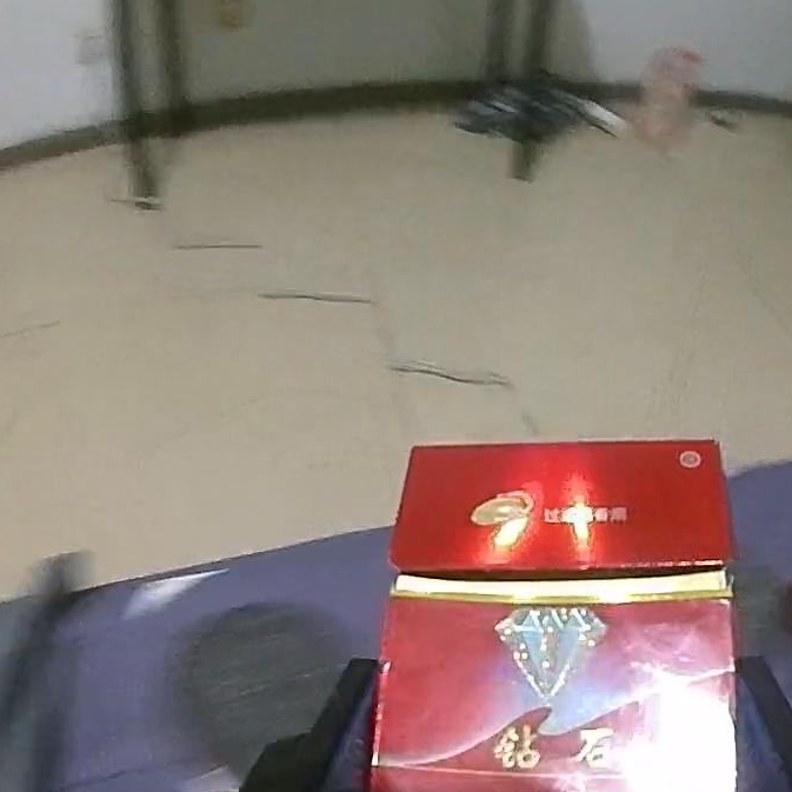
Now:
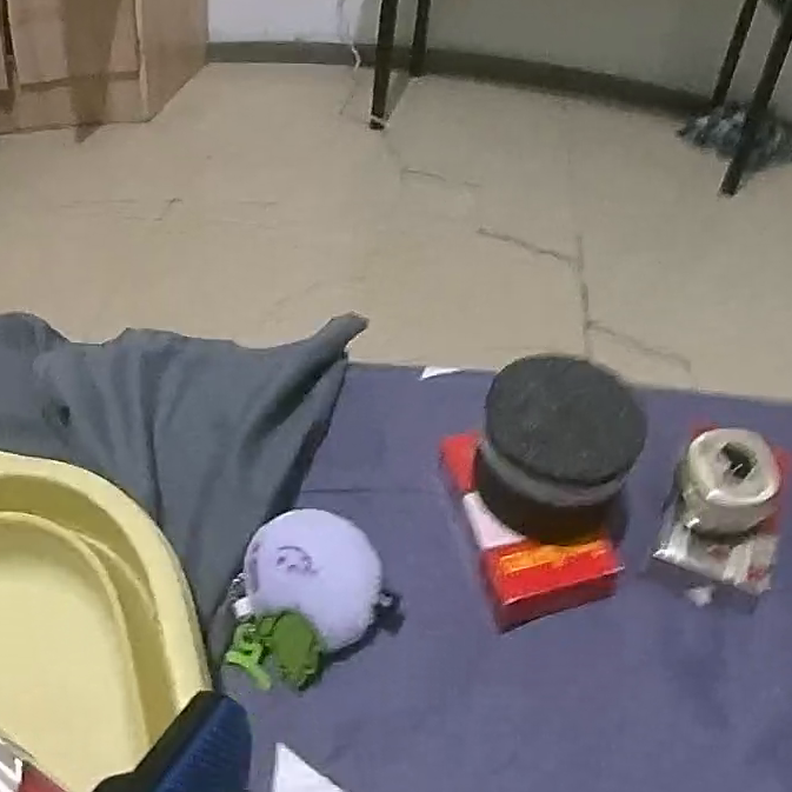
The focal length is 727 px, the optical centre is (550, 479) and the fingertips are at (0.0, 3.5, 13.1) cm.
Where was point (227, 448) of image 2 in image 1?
out of view
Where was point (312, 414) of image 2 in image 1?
[38, 699]
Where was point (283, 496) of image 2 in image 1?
out of view
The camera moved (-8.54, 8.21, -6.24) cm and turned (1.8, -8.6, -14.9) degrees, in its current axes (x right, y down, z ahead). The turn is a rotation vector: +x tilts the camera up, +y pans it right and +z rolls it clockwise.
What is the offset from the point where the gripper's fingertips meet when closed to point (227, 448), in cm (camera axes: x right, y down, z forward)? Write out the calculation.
Same point in image 1: out of view, so can't triangulate
Estimated depth ~ 32.1 cm
Right of the camera ~ -15.3 cm
Down from the camera ~ -1.5 cm
Offset = (right, down, depth) - fingertips = (-15.3, -1.5, 32.1) - (0.0, 3.5, 13.1) = (-15.3, -5.0, 19.0) cm
Between the fingers? no
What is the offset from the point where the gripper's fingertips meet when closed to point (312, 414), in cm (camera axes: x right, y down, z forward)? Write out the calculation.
Same point in image 1: (38, 699)
Lens distortion: too large to triangulate
Estimated depth ~ 34.8 cm
Right of the camera ~ -11.9 cm
Down from the camera ~ -3.2 cm
Offset = (right, down, depth) - fingertips = (-11.9, -3.2, 34.8) - (0.0, 3.5, 13.1) = (-11.9, -6.7, 21.7) cm
Between the fingers? no
